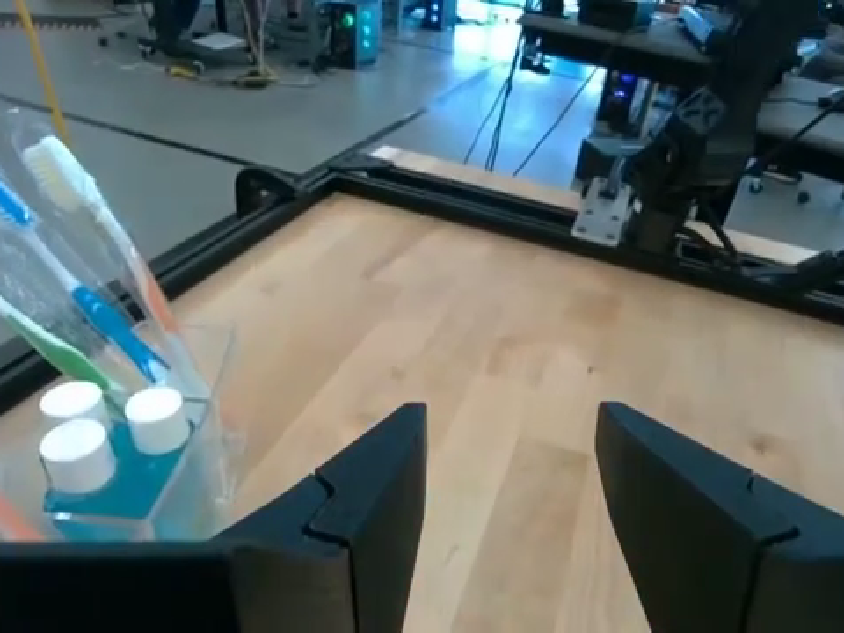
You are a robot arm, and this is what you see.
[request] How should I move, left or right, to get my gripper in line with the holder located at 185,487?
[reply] left
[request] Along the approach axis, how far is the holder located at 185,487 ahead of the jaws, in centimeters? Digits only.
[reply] 11.2
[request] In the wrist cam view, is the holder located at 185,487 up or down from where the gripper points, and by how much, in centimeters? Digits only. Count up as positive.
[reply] -9.8
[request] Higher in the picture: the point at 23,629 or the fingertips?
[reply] the fingertips
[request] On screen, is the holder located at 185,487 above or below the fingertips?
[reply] below
